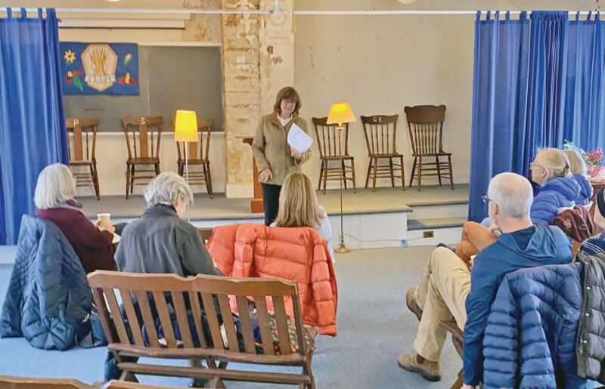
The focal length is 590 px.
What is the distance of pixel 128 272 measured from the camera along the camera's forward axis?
2.60m

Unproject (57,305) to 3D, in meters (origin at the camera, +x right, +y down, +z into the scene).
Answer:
(-1.41, 0.64, 3.36)

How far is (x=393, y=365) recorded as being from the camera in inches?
129

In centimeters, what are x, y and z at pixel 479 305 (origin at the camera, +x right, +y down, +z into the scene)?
(65, 41, 215)

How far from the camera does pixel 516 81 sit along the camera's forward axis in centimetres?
511

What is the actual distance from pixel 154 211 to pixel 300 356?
35.5 inches

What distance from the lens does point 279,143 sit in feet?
14.6

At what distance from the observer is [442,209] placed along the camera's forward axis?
6352 millimetres

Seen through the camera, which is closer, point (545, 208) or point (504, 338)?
point (504, 338)

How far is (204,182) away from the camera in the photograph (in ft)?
23.2

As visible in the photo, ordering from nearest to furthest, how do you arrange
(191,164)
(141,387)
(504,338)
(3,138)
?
(141,387) → (504,338) → (3,138) → (191,164)

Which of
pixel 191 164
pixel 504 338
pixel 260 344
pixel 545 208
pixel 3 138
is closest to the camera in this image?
pixel 504 338

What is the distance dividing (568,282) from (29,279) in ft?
9.46

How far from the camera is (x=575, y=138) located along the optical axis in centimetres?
535

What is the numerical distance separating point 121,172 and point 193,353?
4938 mm

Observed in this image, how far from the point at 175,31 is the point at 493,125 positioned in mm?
3884

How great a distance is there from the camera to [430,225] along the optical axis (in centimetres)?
594

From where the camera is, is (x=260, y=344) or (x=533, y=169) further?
(x=533, y=169)

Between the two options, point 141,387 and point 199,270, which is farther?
point 199,270

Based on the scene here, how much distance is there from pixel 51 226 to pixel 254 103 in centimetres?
359

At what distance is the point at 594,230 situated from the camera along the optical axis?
12.1ft

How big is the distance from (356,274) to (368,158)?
113 inches

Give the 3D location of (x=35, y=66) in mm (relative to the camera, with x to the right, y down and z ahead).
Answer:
(-2127, -1026, 4676)
